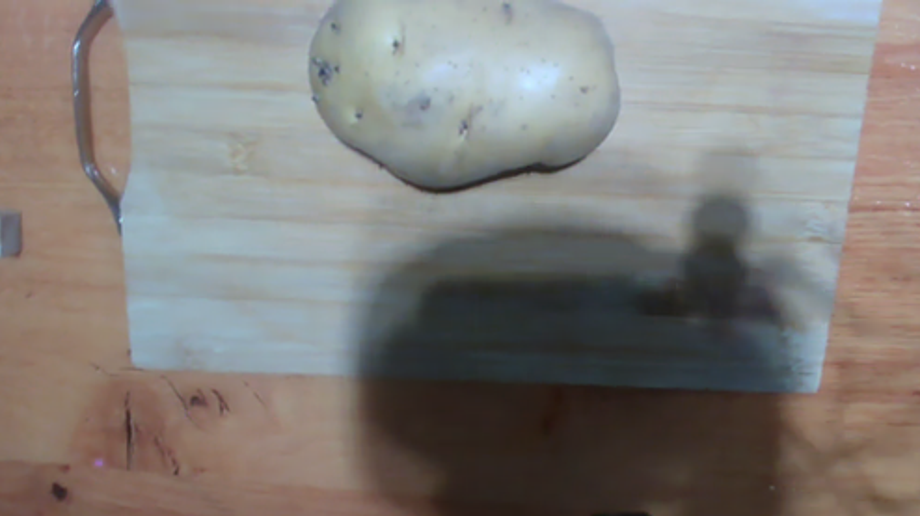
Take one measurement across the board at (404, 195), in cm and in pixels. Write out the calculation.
True span ≈ 33.0 cm
Edges: (125, 195), (850, 195)
Span in pixels = 850 − 125 = 725 px
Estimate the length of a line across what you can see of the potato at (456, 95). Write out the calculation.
True span ≈ 11.9 cm
Edges: (313, 95), (619, 95)
Span in pixels = 619 − 313 = 306 px
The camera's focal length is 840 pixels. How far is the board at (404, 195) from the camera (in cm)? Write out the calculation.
Distance from the camera = focal length × true span ÷ span in pixels = 840 × 33.0 ÷ 725 = 38.2 cm
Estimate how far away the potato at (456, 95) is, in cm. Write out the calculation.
Distance from the camera = focal length × true span ÷ span in pixels = 840 × 11.9 ÷ 306 = 32.7 cm
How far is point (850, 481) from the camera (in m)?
0.431
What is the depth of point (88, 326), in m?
0.411
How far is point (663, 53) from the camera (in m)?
0.369
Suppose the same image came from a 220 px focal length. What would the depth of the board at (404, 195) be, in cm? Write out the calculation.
Distance from the camera = focal length × true span ÷ span in pixels = 220 × 33.0 ÷ 725 = 10.0 cm
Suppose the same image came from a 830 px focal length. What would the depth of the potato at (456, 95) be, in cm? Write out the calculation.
Distance from the camera = focal length × true span ÷ span in pixels = 830 × 11.9 ÷ 306 = 32.3 cm
